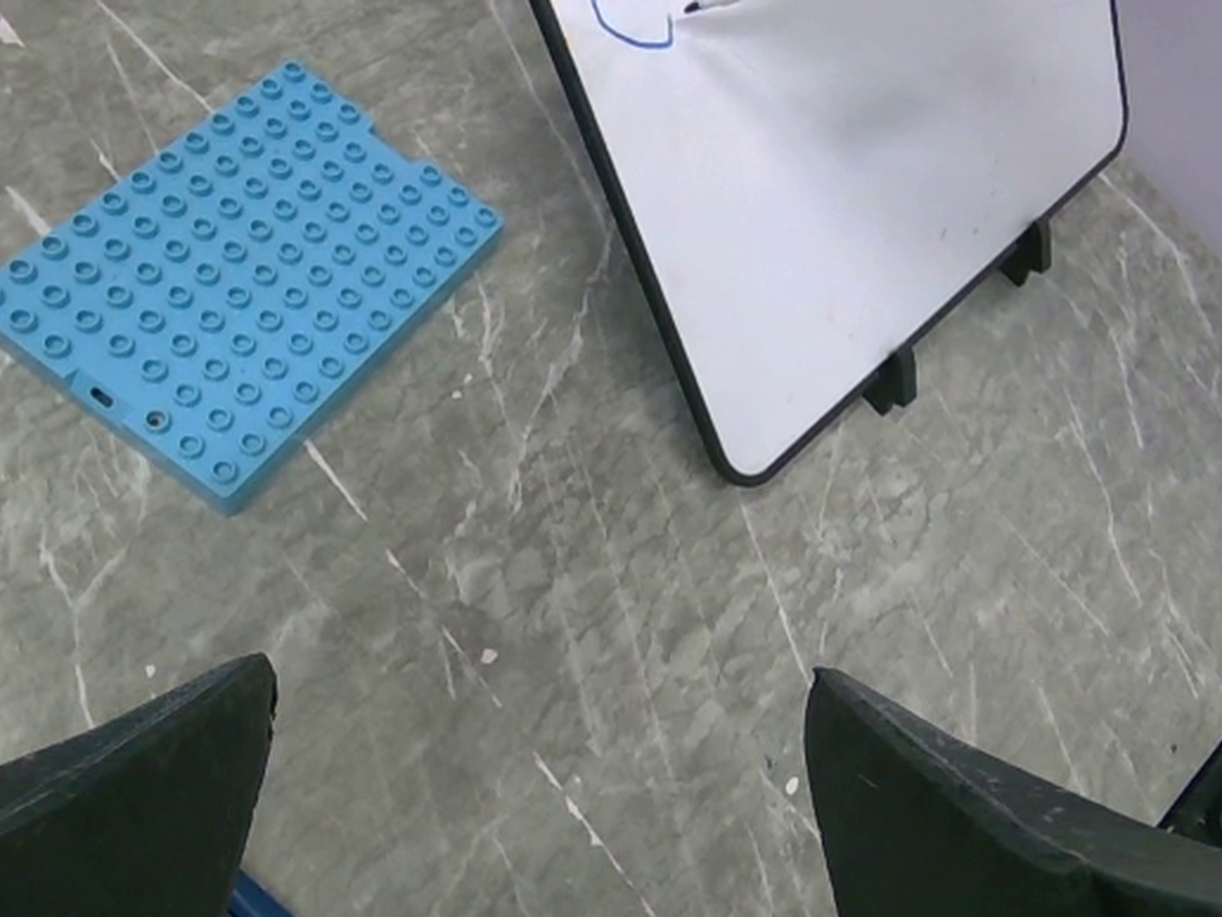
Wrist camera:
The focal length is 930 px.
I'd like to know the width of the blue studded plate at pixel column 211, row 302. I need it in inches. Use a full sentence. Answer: The blue studded plate at pixel column 211, row 302 has a width of 5.1 in.
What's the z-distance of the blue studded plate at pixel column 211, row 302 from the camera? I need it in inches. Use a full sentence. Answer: From the lens, the blue studded plate at pixel column 211, row 302 is about 14.9 in away.
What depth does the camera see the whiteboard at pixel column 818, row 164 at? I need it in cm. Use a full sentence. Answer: Along the camera's viewing axis, the whiteboard at pixel column 818, row 164 is 41.7 cm out.
